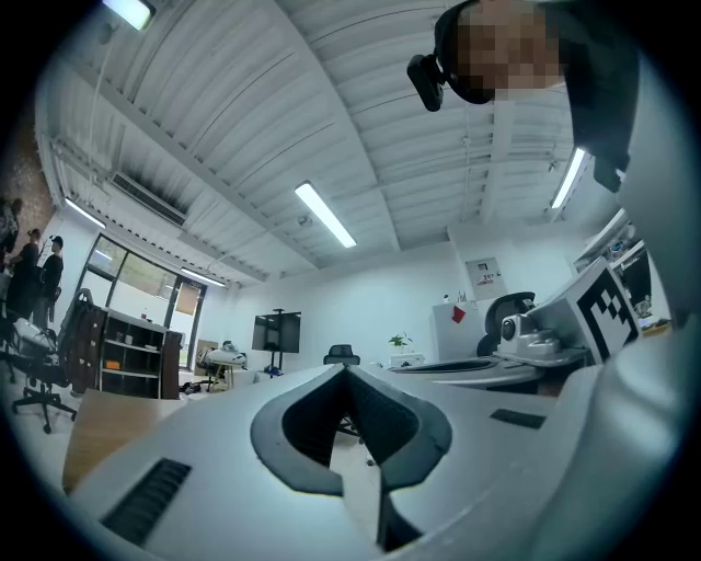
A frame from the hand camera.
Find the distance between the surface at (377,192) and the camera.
222.3 cm
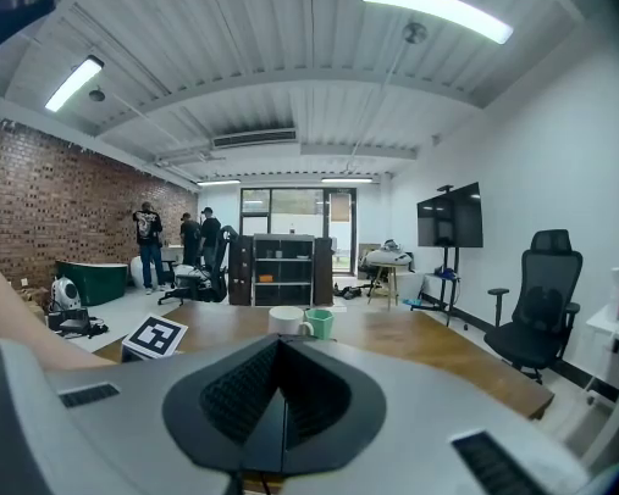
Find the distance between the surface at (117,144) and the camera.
188.1 cm
